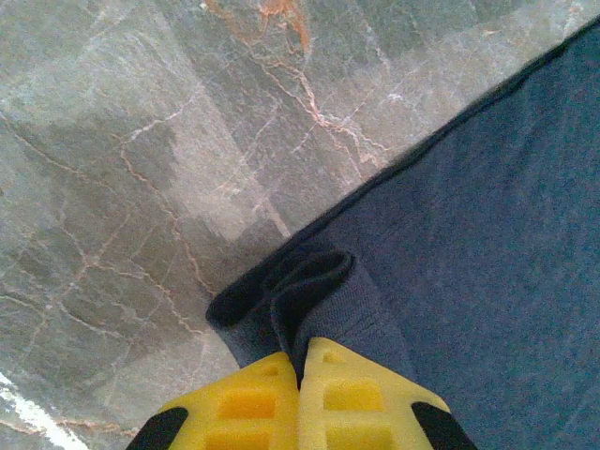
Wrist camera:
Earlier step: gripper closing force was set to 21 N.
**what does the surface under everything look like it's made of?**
It looks like marble or a similar veined stone.

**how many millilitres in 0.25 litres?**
250 ml

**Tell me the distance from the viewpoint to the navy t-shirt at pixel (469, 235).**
15.7 centimetres

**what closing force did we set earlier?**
21 N

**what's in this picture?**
Two yellow gripper fingers are at a folded-up corner of dark blue fabric lying on a grey, veined stone-look surface.

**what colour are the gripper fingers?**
yellow

